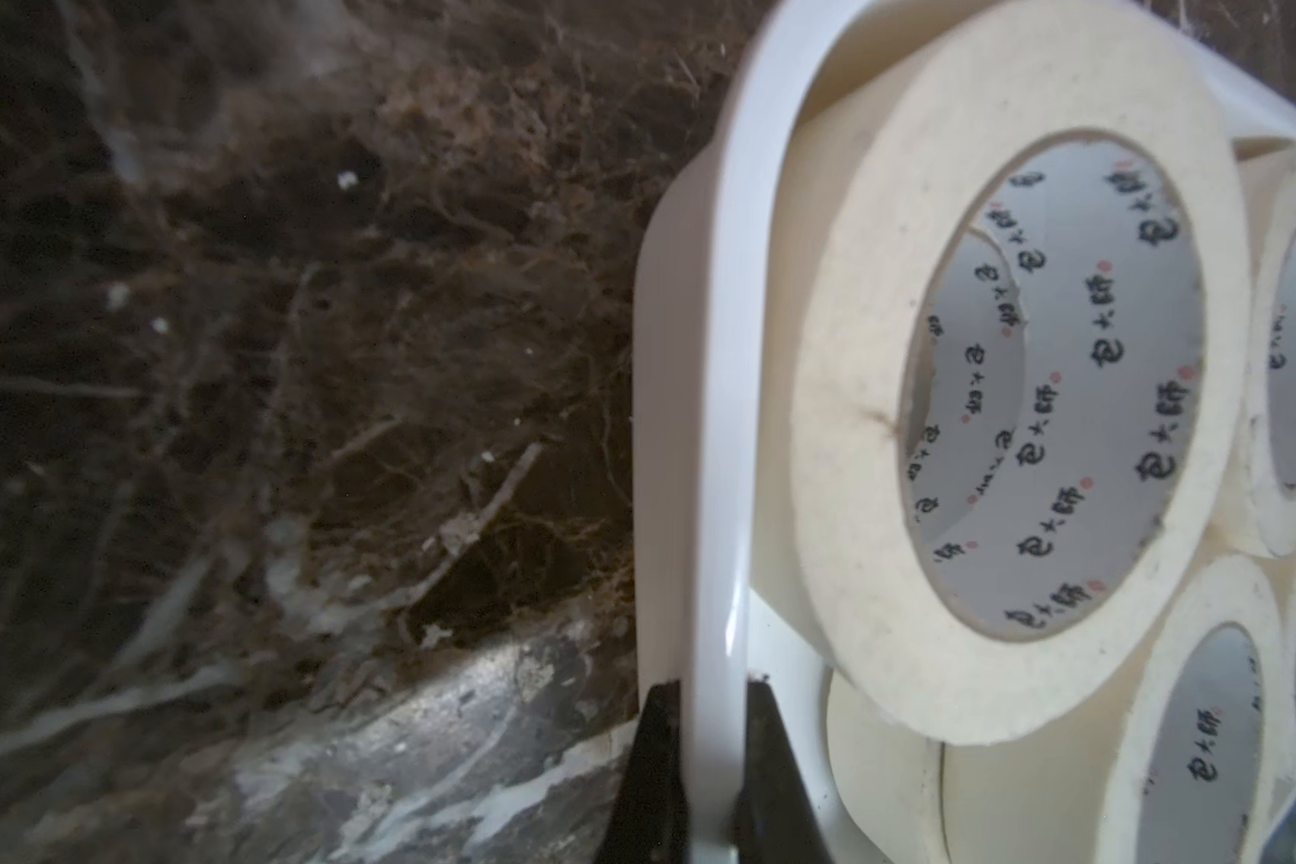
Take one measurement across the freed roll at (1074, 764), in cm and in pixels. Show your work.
Actual size ≈ 14.1 cm
Edge pixels: (863, 830), (1288, 699)
Size in pixels = sqrt((1288 - 863)^2 + (830 - 699)^2) = 445 px
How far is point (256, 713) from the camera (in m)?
0.10
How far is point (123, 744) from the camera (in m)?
0.09
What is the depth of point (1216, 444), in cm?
11.6
